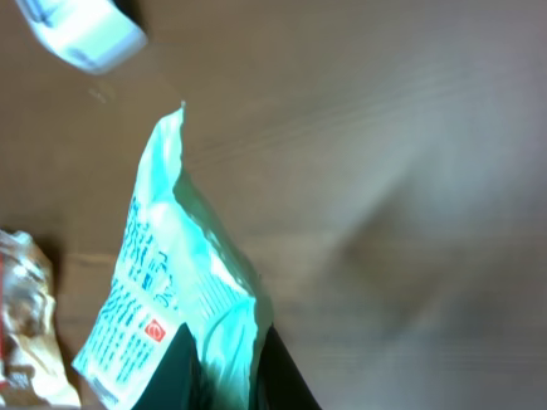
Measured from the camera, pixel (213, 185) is 38.6 cm away.
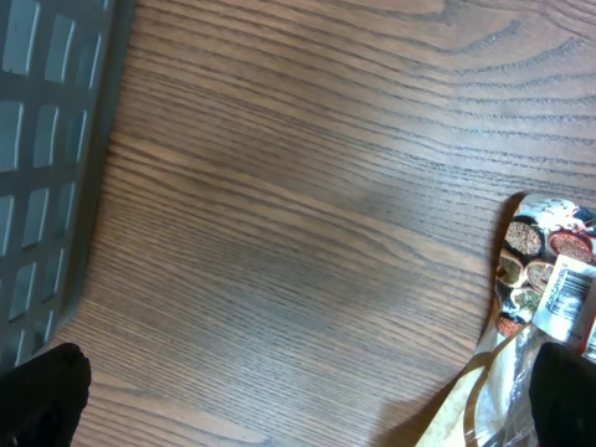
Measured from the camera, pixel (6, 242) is 17.3 cm away.
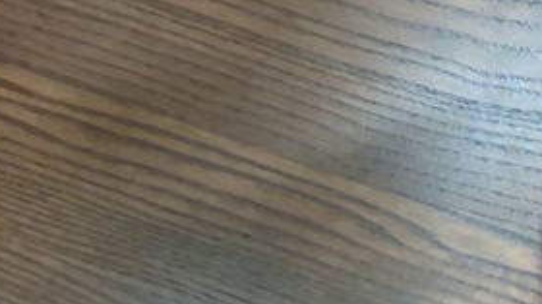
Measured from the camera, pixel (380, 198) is 23.4 cm away.
